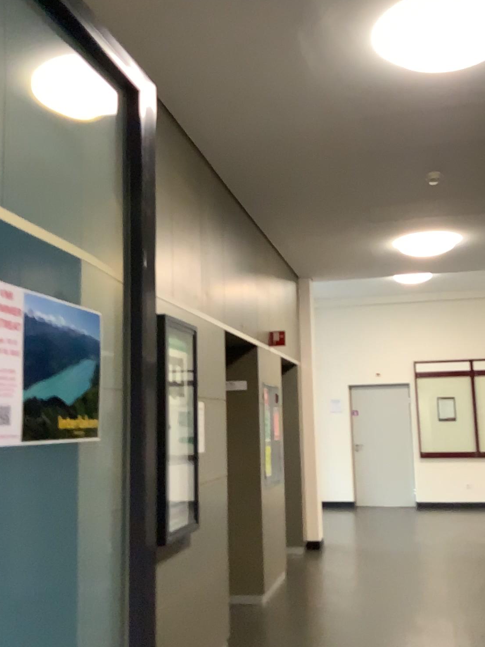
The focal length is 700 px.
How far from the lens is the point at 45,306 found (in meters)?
1.43

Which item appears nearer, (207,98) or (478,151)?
(207,98)

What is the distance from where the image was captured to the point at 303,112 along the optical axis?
3763mm

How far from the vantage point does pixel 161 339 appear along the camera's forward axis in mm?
3300

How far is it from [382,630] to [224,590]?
1080mm

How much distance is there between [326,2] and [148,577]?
228 cm

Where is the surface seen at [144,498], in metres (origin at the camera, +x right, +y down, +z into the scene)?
(-0.24, 0.44, 1.75)

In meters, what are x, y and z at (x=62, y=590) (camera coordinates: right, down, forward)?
(-0.37, 0.55, 1.44)

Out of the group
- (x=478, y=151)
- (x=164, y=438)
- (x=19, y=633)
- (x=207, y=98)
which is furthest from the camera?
(x=478, y=151)

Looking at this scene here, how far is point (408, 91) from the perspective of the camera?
11.6ft

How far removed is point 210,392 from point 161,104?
5.81 ft

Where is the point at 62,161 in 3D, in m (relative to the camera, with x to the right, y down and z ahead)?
(-0.41, -0.37, 1.60)

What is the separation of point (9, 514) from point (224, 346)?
3.59 metres

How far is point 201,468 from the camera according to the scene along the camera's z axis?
4186 mm

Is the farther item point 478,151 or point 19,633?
point 478,151

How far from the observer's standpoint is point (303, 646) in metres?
4.32

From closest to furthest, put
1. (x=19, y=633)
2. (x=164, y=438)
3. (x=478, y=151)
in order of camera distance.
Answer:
(x=19, y=633) < (x=164, y=438) < (x=478, y=151)

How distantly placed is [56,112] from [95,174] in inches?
33.7

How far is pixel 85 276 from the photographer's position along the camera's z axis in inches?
66.3

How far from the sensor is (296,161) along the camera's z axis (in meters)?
4.50

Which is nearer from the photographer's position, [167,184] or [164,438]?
[164,438]

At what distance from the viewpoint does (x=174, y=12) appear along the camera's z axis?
113 inches

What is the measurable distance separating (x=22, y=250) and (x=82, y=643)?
84 centimetres
